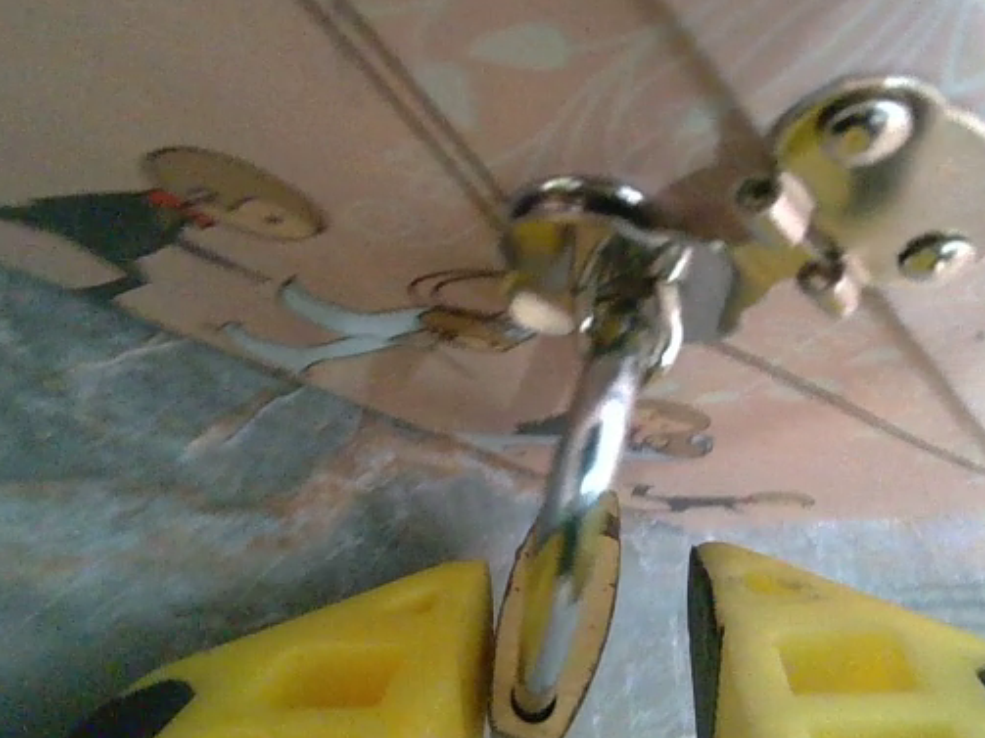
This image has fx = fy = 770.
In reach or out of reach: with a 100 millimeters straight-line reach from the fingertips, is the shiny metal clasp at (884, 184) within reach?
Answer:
Yes
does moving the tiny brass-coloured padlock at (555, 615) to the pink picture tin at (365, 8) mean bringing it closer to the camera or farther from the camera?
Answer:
Closer
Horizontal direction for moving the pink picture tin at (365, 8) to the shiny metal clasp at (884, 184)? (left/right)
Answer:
Right
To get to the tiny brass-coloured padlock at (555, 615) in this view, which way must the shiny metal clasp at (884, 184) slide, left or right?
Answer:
Left
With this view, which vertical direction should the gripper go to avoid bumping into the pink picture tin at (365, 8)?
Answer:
Down
